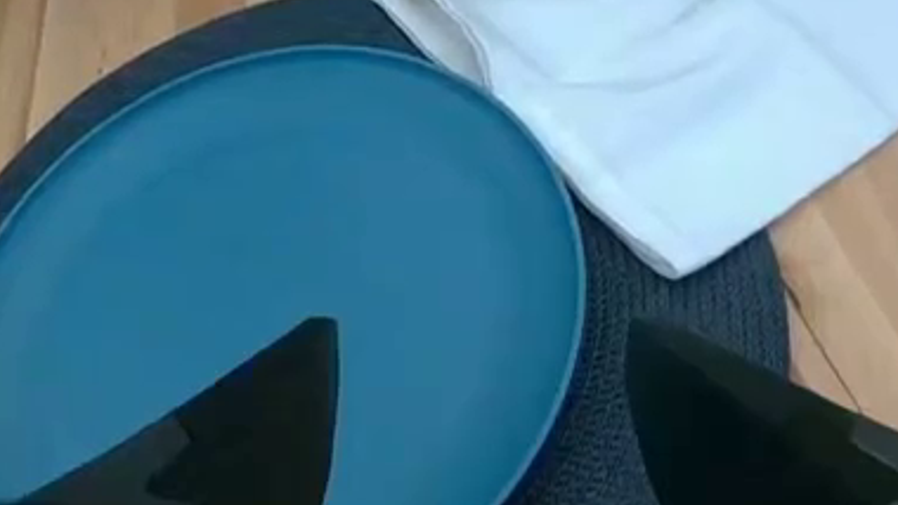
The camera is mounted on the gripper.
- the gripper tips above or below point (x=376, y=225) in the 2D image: below
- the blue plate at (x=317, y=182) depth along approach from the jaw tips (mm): 240
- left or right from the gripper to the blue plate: left
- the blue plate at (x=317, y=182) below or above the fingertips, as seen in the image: above
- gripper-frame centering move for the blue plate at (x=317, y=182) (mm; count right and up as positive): [-53, -56]
